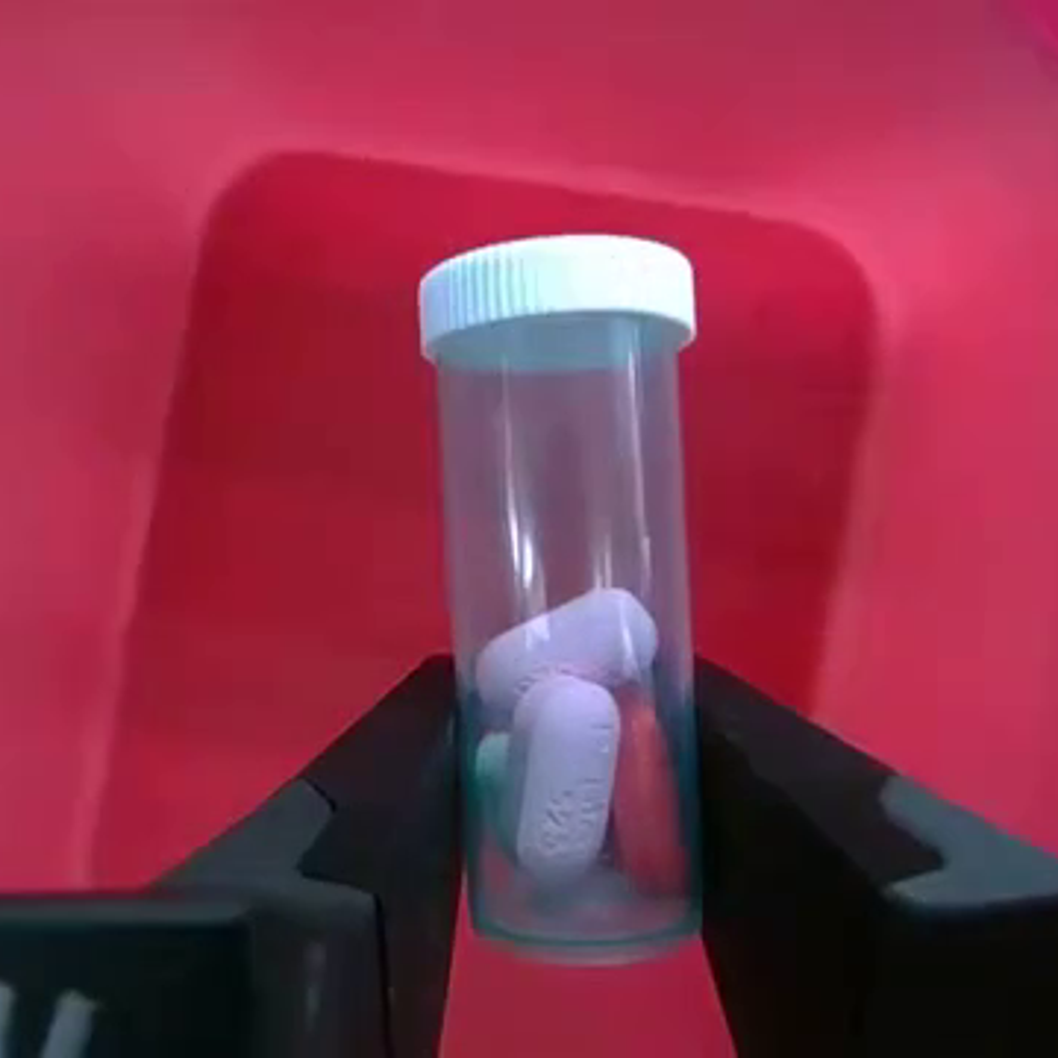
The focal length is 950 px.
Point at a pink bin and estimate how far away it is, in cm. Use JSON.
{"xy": [98, 533], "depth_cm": 15.4}
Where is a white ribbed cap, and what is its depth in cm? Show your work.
Location: (562, 274)
Endpoints: (418, 298), (691, 286)
Span in the image = sqrt((691 - 418)**2 + (298 - 286)**2) = 273 px
Actual span ~ 2.6 cm
Depth = focal length * actual span / span in the image = 950 * 2.6 / 273 = 9.0 cm
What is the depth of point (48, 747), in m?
0.153
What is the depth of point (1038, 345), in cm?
14.6
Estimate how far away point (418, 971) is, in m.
0.072
